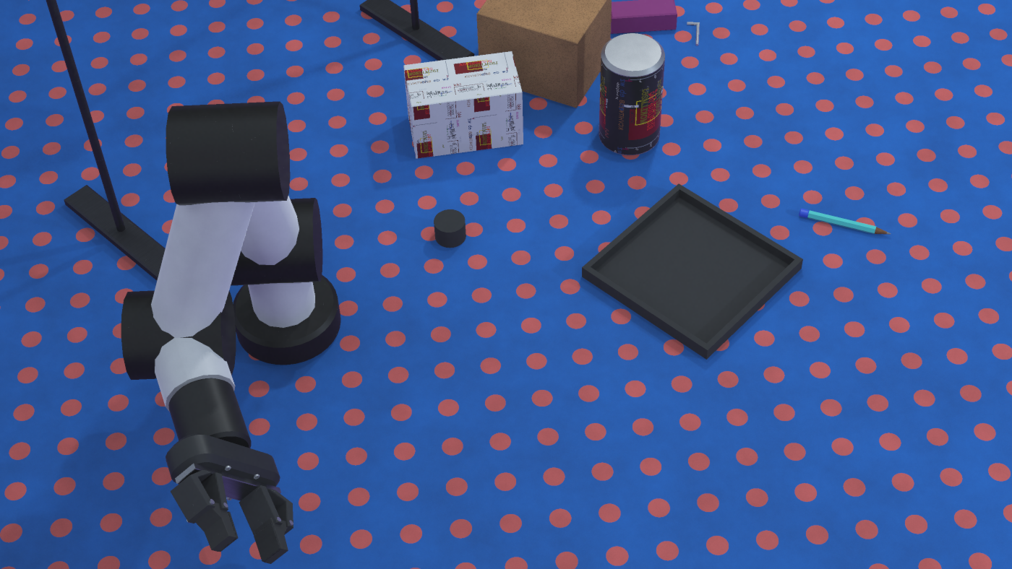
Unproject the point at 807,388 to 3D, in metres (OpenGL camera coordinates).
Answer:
(0.286, -0.099, -1.537)

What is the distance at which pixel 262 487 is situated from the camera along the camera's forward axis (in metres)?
1.342

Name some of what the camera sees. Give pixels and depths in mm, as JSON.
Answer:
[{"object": "box", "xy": [549, 42], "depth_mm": 1737}, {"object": "block", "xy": [642, 16], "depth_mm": 1852}]

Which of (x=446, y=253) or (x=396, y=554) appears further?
(x=446, y=253)

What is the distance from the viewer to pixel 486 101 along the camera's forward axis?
169.9 cm

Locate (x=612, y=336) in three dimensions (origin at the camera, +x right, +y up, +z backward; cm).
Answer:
(10.4, -5.1, -158.2)

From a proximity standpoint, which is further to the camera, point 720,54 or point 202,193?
point 720,54

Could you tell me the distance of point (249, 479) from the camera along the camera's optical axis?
1.340 m

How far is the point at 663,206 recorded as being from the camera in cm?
167.9

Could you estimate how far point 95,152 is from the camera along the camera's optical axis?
158.4 centimetres

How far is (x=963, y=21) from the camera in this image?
1870mm

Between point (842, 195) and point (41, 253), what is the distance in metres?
0.836

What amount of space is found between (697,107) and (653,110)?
0.106 m

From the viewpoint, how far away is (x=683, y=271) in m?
1.631

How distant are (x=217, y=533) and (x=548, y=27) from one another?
71.5 centimetres

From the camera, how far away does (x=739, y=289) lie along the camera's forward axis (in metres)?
1.614

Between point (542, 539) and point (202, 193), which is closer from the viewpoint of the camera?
point (202, 193)

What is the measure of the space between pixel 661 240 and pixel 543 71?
24.9cm
